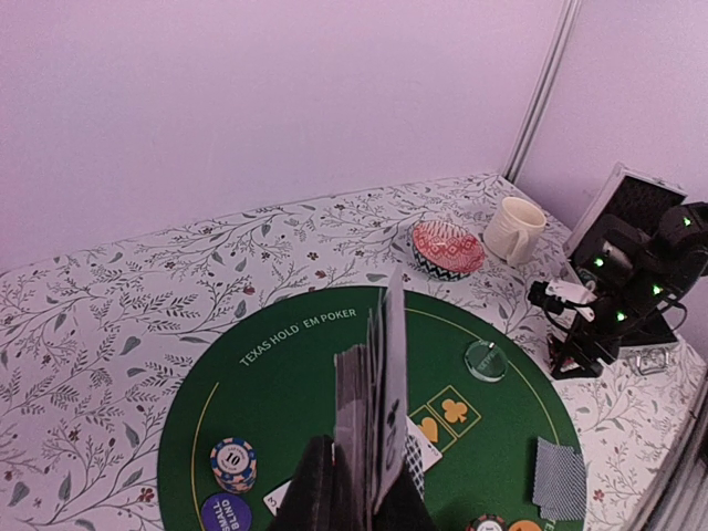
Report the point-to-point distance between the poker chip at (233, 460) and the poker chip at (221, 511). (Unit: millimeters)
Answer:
Approximately 59 millimetres.
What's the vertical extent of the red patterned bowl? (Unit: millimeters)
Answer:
I'd say 54 millimetres.
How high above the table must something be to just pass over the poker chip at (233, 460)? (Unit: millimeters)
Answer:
It reaches 47 millimetres.
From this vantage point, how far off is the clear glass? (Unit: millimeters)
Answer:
The depth is 455 millimetres.
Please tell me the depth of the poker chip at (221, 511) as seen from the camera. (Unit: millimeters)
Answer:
About 277 millimetres from the camera.
